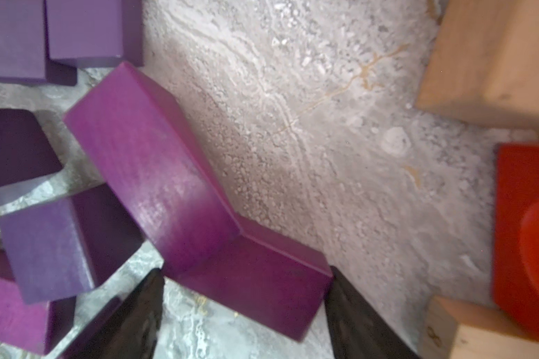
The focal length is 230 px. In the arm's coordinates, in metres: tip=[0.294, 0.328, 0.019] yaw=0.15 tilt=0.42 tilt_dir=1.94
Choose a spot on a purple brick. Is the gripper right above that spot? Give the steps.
Purple brick: at (259, 286)
Spot straight below the gripper: (240, 281)
Error right in the image ≈ 0.008 m
Error up in the image ≈ 0.005 m (as if seen from straight overhead; perspective puts the point's pixel below the landing spot)
Image right, in the arm's axes = (cos(yaw), sin(yaw)) = (cos(0.15), sin(0.15)) = (0.989, 0.149)
Image up, in the arm's axes = (-sin(yaw), cos(yaw)) = (-0.149, 0.989)
Move = error right * image right + error up * image up = 0.008 * (0.989, 0.149) + 0.005 * (-0.149, 0.989) = (0.007, 0.006) m
Goal = tip + move = (0.294, 0.328) + (0.007, 0.006) = (0.301, 0.334) m
Distance to move = sqrt(0.007^2 + 0.006^2) = 0.009 m
Lined up (within 0.02 m)? 0.009 < 0.02, so yes
